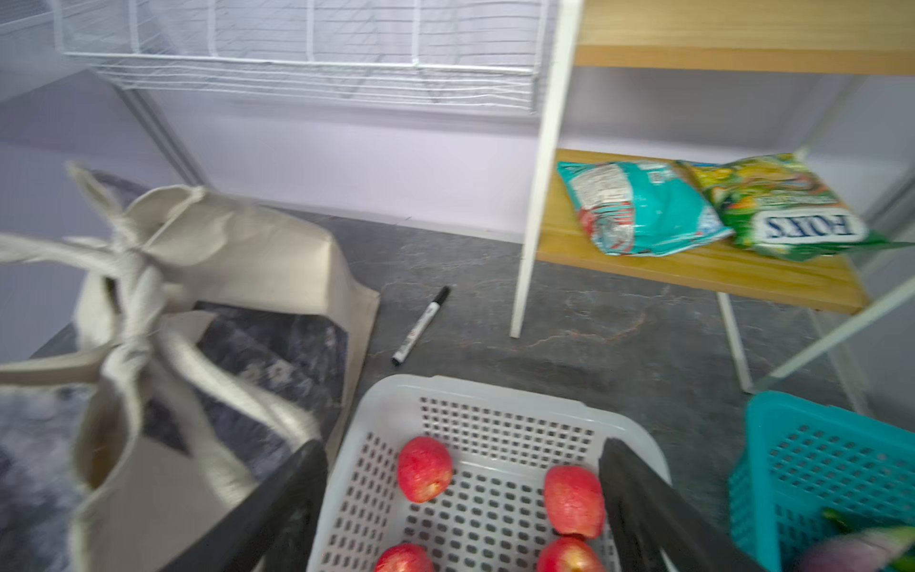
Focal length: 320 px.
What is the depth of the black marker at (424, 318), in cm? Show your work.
True size: about 13.6 cm
Edge pixels: (394, 364), (447, 286)
Size in the image = sqrt((447 - 394)^2 + (364 - 286)^2) = 94 px
Distance from the camera = focal length * true size / size in the image = 320 * 13.6 / 94 = 46.3 cm
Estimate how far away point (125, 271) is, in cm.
21.9
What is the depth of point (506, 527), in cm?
31.3
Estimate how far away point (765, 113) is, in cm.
38.0
